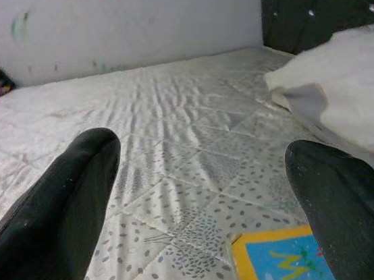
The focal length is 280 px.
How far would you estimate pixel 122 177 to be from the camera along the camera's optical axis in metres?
0.478

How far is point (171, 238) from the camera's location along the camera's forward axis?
0.341 m

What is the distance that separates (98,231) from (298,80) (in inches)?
20.94

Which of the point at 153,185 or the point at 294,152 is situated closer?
the point at 294,152

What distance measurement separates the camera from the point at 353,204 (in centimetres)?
6.8

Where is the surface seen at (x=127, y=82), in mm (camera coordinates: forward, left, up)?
(1123, 248, 240)

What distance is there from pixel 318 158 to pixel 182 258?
267 millimetres

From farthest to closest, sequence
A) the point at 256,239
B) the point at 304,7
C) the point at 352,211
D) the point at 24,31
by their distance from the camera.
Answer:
the point at 24,31 → the point at 304,7 → the point at 256,239 → the point at 352,211

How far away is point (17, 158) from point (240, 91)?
0.605m

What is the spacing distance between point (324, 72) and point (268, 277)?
35.6cm

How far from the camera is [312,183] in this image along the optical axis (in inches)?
3.41

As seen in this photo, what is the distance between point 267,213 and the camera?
35.8 centimetres

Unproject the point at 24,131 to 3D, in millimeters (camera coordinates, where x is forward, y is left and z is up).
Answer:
(764, 455, 23)

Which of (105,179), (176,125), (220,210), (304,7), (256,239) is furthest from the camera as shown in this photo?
(304,7)

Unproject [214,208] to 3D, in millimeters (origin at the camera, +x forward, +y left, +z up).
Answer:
(378, -37, -94)

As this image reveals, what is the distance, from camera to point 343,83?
40.4 cm

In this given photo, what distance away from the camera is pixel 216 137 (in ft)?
1.872

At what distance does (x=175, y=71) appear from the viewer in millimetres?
1164

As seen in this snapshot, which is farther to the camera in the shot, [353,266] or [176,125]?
[176,125]

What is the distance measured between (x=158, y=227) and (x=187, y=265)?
70mm

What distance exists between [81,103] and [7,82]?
0.633m

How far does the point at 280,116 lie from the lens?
24.53 inches

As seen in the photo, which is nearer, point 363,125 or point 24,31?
point 363,125
